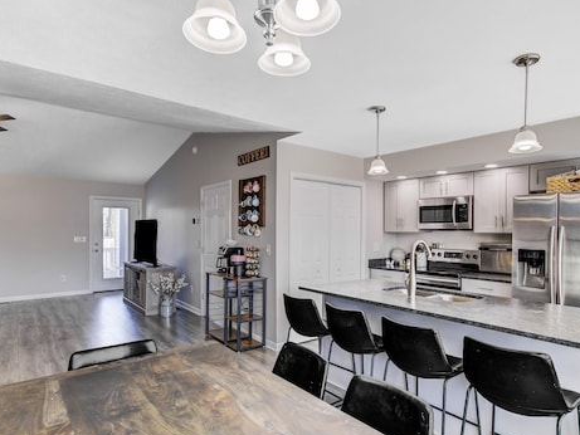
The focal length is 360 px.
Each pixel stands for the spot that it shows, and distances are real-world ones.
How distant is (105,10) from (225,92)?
44.4 inches

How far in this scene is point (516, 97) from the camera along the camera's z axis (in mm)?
2860

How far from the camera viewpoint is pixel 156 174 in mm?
8120

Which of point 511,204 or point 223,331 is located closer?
point 511,204

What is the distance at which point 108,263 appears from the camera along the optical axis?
841cm

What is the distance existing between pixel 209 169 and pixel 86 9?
12.6 ft

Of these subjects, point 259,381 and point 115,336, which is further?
point 115,336

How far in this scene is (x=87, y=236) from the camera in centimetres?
807

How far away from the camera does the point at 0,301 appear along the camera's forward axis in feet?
23.5

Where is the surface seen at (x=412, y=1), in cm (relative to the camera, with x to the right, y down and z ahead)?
(62, -108, 184)

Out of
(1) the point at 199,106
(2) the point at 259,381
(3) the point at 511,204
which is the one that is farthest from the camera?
(3) the point at 511,204

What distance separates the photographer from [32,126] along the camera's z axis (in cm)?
568

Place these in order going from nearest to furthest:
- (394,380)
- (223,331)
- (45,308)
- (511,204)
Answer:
(394,380)
(511,204)
(223,331)
(45,308)

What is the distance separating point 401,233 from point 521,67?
335cm

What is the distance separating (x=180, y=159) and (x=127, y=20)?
4957 mm

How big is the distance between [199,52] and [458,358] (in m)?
2.58

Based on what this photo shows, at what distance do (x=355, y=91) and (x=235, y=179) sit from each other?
8.47 ft

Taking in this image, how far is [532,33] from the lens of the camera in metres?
2.00

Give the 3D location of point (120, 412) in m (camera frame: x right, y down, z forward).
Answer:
(-0.60, 0.70, 1.32)

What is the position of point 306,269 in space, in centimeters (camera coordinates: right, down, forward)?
(22, 66, 455)

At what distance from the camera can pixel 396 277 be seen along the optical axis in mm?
4929

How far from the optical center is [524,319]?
199 cm
